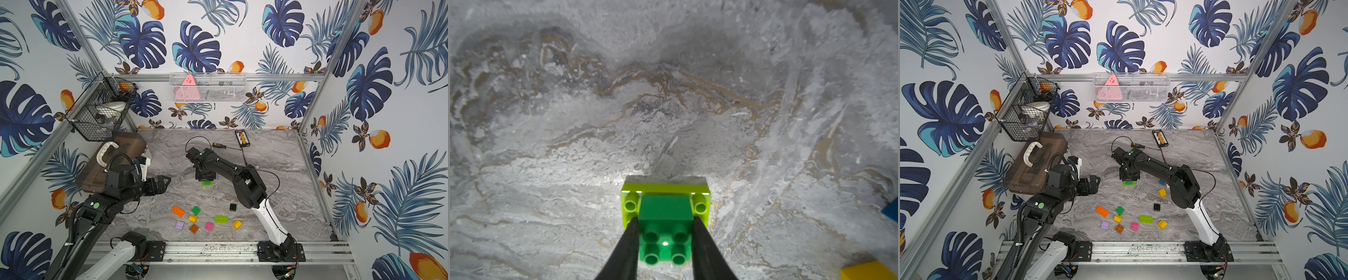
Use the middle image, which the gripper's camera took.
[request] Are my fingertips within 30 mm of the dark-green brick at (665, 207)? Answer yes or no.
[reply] Yes
